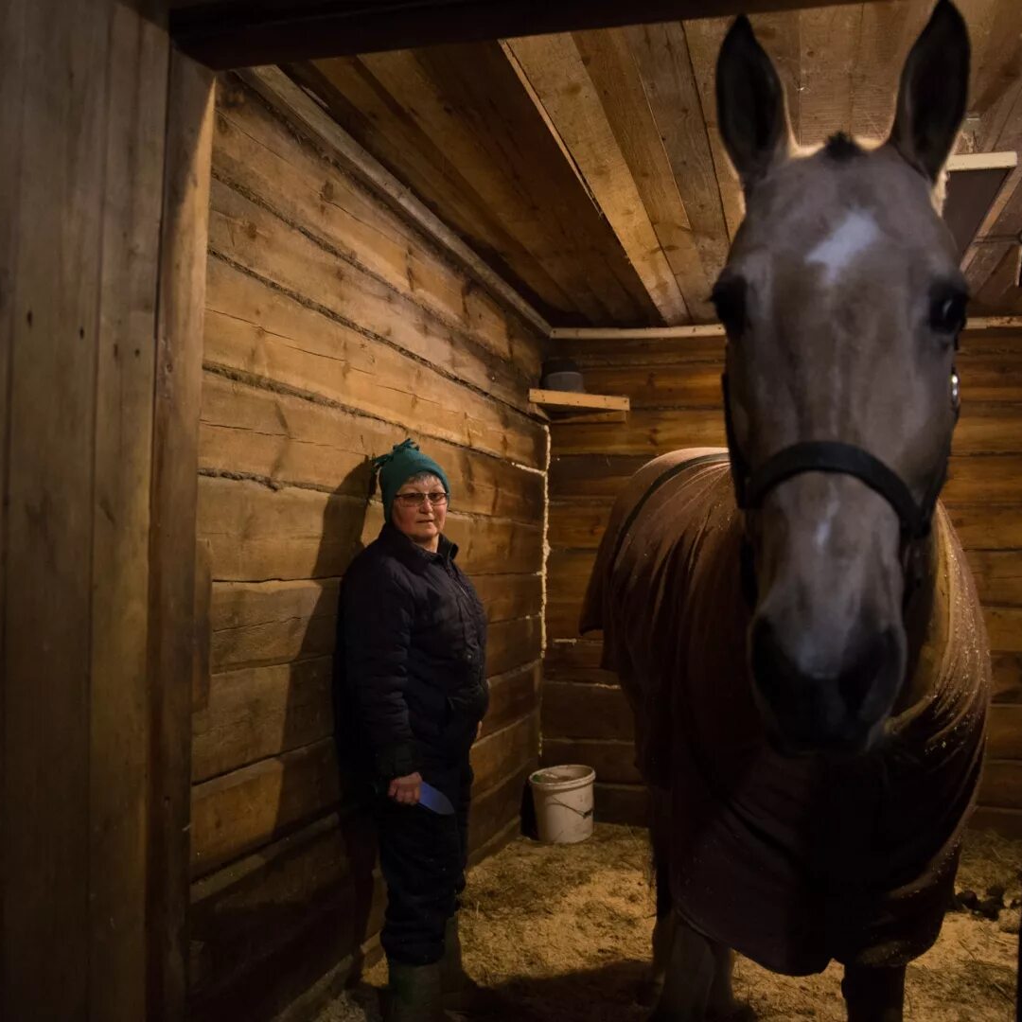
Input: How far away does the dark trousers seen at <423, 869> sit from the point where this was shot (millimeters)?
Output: 2978 mm.
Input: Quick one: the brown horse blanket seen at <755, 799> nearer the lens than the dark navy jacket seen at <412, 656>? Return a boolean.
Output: True
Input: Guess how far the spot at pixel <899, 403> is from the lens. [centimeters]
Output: 156 cm.
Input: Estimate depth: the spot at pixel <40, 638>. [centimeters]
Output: 161 cm.
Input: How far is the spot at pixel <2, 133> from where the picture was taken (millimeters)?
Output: 1531 mm.
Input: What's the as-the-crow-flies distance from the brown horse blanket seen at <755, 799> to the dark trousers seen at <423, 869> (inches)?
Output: 50 in.
